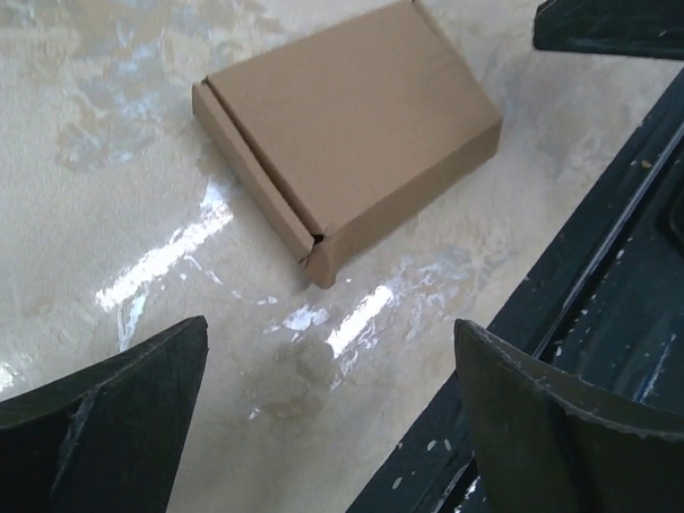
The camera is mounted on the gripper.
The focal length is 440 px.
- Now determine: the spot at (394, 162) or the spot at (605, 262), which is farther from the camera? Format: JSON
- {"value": "spot at (605, 262)"}
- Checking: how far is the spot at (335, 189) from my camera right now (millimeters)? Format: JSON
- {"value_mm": 184}
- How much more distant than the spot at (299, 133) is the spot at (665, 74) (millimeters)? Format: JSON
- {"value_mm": 174}
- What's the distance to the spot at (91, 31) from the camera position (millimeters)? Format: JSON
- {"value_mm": 192}
